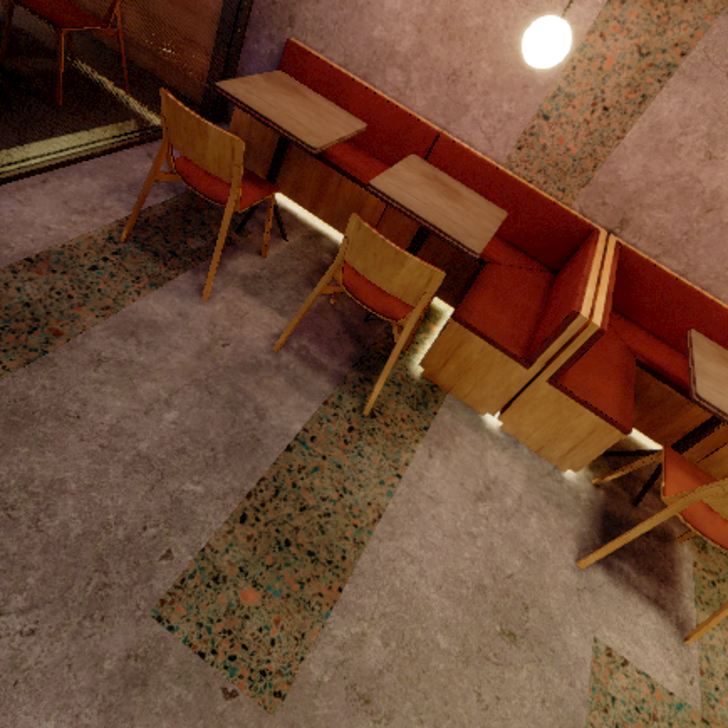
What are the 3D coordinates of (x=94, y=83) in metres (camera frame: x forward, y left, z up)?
(3.66, 1.93, 2.02)

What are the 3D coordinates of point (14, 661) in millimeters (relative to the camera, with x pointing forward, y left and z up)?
(1468, 976, -825)

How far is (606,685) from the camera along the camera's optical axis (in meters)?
2.23

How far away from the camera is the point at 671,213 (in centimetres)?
320

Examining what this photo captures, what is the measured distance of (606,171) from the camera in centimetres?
322

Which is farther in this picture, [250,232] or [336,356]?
[250,232]

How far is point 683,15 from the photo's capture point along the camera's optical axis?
271cm

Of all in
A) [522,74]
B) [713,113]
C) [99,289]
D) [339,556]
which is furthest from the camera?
[522,74]

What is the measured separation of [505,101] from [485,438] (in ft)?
6.59

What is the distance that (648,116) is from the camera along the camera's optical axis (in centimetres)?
299

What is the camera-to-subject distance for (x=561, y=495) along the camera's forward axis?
2.84 metres

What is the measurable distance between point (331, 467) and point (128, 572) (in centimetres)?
91

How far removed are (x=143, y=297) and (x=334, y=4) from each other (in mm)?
2283

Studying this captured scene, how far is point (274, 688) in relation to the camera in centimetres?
171

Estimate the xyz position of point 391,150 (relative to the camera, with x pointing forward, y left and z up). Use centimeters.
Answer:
(356, -18, 144)

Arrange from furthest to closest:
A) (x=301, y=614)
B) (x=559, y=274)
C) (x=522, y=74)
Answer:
1. (x=559, y=274)
2. (x=522, y=74)
3. (x=301, y=614)

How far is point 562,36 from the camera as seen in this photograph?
2.18 m

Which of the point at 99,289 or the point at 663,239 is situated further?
the point at 663,239

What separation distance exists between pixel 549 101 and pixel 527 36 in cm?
101

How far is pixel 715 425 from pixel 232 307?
251cm

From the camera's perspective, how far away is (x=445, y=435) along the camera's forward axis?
2.78m

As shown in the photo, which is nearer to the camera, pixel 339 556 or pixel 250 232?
pixel 339 556

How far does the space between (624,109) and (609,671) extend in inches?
110
